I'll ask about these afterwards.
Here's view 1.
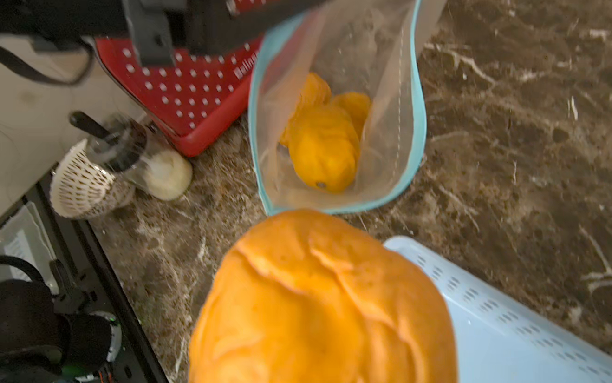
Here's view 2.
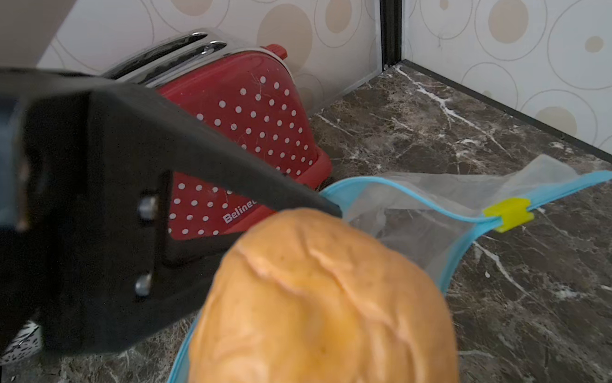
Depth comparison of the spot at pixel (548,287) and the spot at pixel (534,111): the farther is the spot at pixel (534,111).
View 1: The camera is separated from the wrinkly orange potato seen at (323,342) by 2.5 inches.
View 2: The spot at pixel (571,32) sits 14.6 inches from the camera.
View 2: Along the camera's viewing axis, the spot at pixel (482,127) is 17.4 inches out.
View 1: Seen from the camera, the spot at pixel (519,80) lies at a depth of 13.9 inches.
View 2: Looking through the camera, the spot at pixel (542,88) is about 16.9 inches away.
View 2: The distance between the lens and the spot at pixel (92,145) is 2.8 inches.
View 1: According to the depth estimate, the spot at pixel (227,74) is 16.0 inches from the camera.
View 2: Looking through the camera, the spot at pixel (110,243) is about 3.1 inches away.
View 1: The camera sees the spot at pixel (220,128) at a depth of 17.3 inches.
